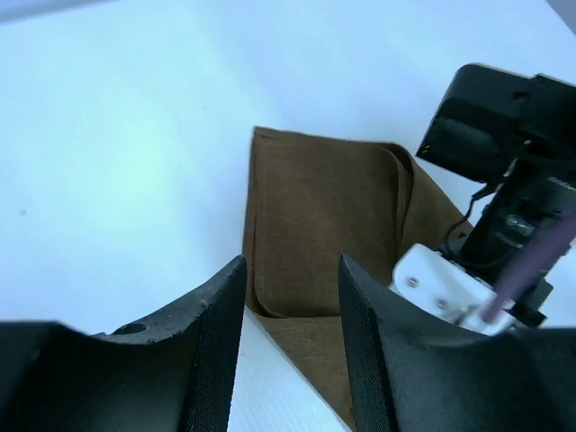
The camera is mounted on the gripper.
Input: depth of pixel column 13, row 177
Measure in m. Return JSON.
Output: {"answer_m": 0.312}
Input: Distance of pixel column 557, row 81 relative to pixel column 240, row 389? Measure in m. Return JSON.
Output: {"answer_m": 0.315}
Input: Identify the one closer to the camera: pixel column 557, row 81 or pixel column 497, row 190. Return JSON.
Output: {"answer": "pixel column 557, row 81"}
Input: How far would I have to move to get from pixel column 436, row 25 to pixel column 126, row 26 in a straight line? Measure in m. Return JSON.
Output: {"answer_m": 0.403}
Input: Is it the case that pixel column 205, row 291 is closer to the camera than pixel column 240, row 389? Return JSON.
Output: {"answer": true}
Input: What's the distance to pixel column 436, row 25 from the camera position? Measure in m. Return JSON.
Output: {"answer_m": 0.488}
